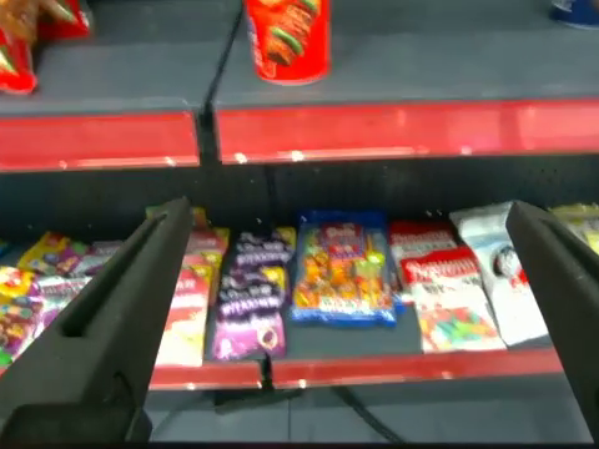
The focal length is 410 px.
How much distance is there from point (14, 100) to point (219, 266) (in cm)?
40.1

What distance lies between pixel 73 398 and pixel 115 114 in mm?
302

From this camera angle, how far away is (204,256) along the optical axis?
711mm

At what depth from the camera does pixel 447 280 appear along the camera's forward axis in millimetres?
631

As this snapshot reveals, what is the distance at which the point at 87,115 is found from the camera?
1.072ft

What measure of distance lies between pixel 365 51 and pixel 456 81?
96 mm

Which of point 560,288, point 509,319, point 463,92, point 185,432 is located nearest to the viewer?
point 560,288

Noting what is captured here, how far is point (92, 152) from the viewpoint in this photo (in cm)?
33.6

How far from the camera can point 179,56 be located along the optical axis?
39.3cm

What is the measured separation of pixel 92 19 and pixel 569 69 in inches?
19.21

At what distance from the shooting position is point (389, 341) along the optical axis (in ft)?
1.991

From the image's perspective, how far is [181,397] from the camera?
95.0 centimetres

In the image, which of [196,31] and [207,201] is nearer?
[196,31]

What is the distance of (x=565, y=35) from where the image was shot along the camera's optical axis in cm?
39.4

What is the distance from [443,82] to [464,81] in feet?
0.058

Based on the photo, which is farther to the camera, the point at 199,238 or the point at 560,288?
the point at 199,238

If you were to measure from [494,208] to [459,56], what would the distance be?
0.441 m

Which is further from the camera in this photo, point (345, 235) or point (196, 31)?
point (345, 235)

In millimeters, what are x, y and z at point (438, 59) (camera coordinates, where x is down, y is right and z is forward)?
(-149, 125, 364)

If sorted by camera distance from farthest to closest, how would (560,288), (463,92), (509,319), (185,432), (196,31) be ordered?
(185,432), (509,319), (196,31), (463,92), (560,288)

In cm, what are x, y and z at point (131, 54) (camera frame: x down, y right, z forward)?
(-16.5, -16.3, 40.8)

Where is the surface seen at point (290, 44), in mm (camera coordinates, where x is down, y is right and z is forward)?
(-140, -7, 321)

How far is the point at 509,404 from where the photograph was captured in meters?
0.915
